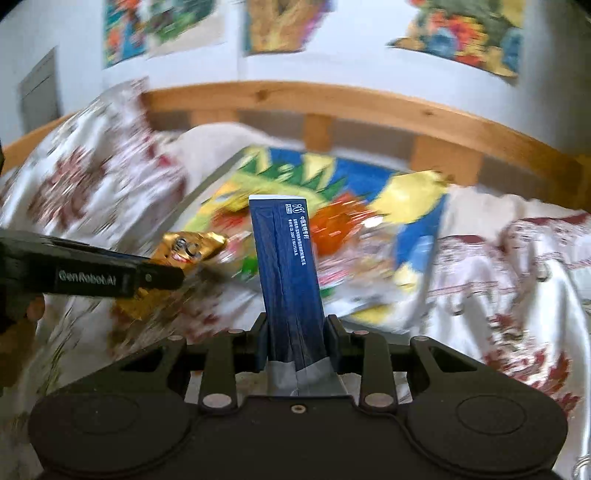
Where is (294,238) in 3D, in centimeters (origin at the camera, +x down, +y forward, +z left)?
(-0.9, 14.3, 0.2)

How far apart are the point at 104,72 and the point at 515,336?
1.13 meters

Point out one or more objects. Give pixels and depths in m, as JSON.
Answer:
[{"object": "dark blue snack pouch", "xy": [286, 273], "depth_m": 0.138}, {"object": "tray", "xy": [410, 221], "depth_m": 0.347}]

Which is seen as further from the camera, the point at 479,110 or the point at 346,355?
the point at 479,110

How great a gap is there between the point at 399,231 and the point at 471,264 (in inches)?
4.13

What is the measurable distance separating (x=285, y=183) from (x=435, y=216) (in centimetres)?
23.5

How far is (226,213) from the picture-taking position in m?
0.36

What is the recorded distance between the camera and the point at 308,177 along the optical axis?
1.409 ft

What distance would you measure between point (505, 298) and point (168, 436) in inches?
12.61

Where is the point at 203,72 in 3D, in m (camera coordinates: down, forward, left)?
(-0.414, 0.498, 0.216)

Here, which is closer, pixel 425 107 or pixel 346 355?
pixel 346 355

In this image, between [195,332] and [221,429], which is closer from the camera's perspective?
[221,429]

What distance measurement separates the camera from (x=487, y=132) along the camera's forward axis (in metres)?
0.32

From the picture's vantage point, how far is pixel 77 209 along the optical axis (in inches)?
14.05

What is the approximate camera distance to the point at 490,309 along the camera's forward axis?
0.22 metres

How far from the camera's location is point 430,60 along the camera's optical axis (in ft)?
1.12

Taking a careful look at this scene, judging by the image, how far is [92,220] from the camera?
0.33m

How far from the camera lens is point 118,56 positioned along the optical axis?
1.718 feet
